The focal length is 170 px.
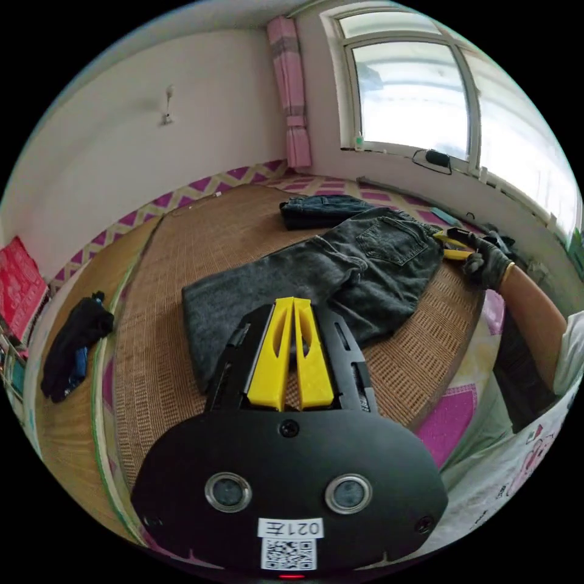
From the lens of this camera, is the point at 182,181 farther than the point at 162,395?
Yes

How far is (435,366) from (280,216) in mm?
696

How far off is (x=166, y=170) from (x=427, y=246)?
6.683 ft

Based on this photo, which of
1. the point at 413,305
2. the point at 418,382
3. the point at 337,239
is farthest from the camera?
the point at 337,239

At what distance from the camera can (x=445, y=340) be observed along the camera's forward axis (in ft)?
0.756

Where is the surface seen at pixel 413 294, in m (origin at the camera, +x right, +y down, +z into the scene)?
(0.233, -0.005, 0.297)

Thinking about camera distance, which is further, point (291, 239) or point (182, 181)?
point (182, 181)

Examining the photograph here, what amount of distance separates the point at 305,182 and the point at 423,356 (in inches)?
56.95

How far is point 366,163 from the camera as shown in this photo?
1071mm

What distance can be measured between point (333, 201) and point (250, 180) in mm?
1480

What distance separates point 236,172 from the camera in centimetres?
145.9

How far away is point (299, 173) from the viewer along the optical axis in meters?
1.693

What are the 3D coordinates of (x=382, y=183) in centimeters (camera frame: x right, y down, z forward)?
(66.4, -87.5, 105.7)

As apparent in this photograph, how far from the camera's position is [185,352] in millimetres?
260

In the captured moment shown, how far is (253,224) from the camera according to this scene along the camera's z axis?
24.91 inches

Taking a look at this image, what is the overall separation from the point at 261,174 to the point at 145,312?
1.887 metres

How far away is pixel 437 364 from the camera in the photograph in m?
0.206

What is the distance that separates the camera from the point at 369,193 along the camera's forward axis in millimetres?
896

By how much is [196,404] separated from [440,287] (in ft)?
1.747

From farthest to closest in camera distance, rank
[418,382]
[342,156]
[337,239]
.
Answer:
[342,156] → [337,239] → [418,382]

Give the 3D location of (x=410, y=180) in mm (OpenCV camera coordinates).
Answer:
(801, -813, 872)

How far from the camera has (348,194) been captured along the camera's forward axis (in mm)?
881

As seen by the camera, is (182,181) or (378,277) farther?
(182,181)
